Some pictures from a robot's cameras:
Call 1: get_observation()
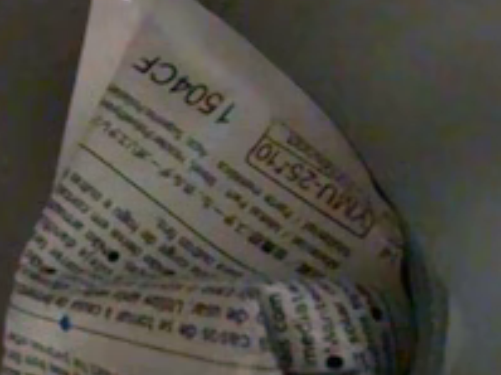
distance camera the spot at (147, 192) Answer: The depth is 0.087 m.
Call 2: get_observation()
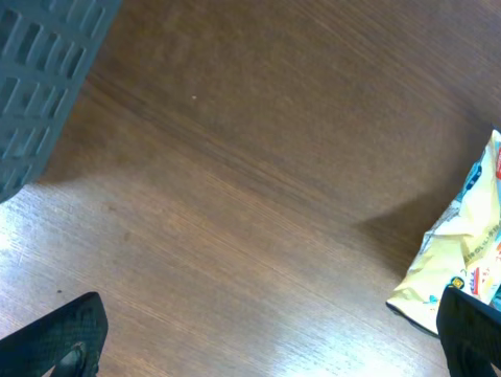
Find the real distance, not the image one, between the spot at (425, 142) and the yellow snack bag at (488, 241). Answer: That's roughly 0.111 m.
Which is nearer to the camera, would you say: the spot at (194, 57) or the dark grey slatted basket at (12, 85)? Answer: Should be the dark grey slatted basket at (12, 85).
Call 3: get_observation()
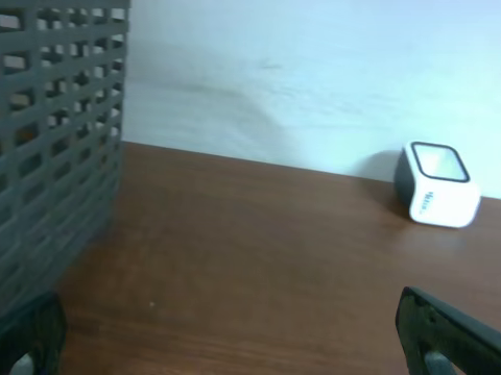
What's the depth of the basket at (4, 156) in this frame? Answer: Approximately 0.197 m.
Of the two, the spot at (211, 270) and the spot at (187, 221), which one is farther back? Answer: the spot at (187, 221)
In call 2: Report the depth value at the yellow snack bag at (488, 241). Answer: That's 0.300 m.
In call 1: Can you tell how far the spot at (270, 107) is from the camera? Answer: I'd say 0.090 m.
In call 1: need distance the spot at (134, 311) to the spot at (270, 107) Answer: They're about 0.028 m apart.
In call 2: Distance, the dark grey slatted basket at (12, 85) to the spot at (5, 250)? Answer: roughly 0.213 m
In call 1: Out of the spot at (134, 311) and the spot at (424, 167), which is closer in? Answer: The spot at (134, 311) is closer to the camera.
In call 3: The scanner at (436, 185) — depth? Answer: About 0.486 m.
